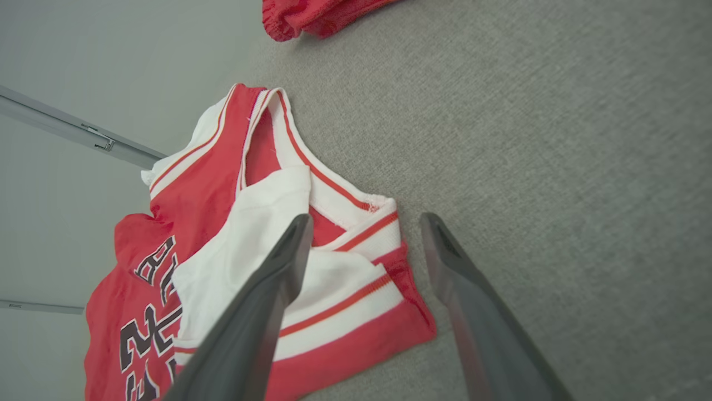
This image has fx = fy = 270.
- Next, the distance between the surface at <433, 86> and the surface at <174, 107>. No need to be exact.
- They're about 76 centimeters apart.
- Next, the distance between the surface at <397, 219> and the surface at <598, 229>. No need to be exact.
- They're about 7 centimeters apart.
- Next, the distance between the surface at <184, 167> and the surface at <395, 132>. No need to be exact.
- They're about 20 centimeters apart.
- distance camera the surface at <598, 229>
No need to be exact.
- It's about 8 centimeters away.
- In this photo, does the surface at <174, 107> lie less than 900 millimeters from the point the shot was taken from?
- yes
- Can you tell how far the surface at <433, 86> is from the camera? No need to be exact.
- It's 13 centimeters away.
